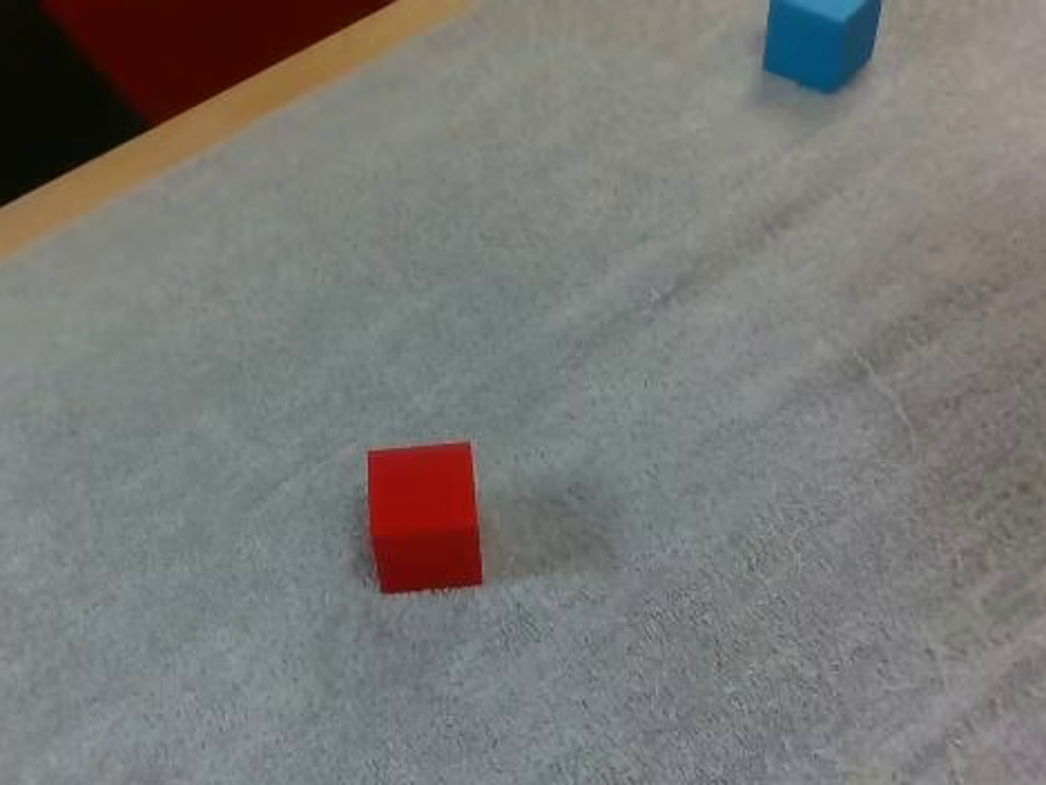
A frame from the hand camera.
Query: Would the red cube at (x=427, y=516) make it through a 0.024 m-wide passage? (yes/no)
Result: No.
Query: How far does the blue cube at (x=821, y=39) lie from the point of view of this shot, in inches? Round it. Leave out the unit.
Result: 24
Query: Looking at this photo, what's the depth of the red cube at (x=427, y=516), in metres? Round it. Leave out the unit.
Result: 0.47
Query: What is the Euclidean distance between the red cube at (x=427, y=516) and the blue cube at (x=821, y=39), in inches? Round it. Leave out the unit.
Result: 13
